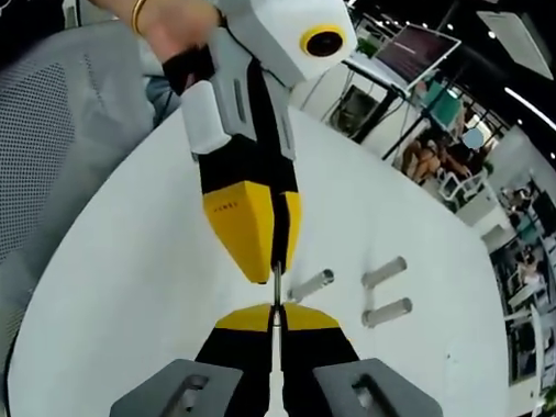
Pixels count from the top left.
Operator: The point at 298,127 further away than the point at 234,292? (yes/no)
Robot: Yes.
Operator: The point at 352,106 further away than the point at 324,44? (yes/no)
Robot: Yes.
Operator: The point at 419,293 further away than the point at 162,230? (yes/no)
Robot: Yes.
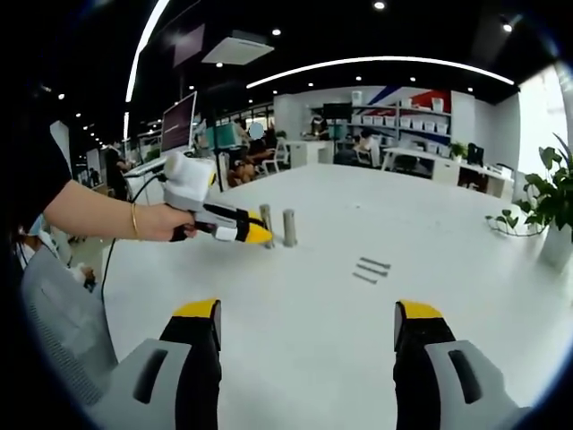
Operator: The point at 293,328 further away than the point at 268,141? (yes/no)
Robot: No.
Operator: The point at 386,124 further away than the point at 180,209? (yes/no)
Robot: Yes.
Operator: The point at 293,70 further away than the point at 424,336? (yes/no)
Robot: Yes.
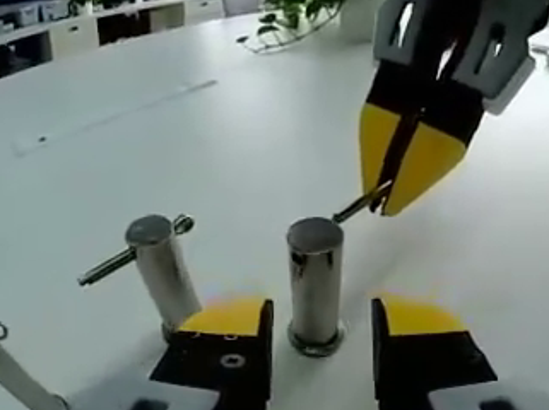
Operator: The point at 149,267 further away than the point at 274,171? (yes/no)
Robot: No.
Operator: The point at 474,260 further away than the point at 171,46? (yes/no)
Robot: No.
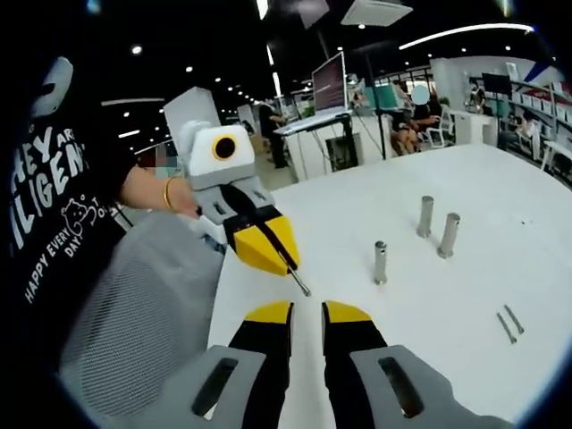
Operator: The point at 180,117 further away than the point at 431,111? (yes/no)
Robot: Yes.
Operator: The point at 389,134 further away than the point at 438,250? (yes/no)
Robot: Yes.
